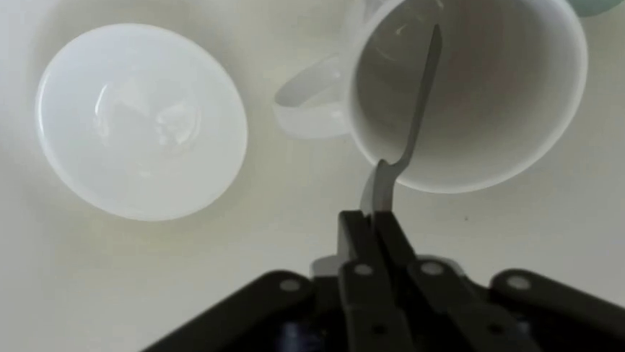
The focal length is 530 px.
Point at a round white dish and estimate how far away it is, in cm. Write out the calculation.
Position in the image: (141, 111)
Opposite edges: (37, 92), (245, 151)
Size in the image = sqrt((245 - 37)**2 + (151 - 92)**2) = 216 px
Physical size ~ 14.3 cm
Distance from the camera = focal length * physical size / size in the image = 530 * 14.3 / 216 = 35.1 cm
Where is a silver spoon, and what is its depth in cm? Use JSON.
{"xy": [381, 181], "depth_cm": 17.7}
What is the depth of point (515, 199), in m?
0.384
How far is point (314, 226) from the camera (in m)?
0.395
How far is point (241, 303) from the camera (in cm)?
10.6
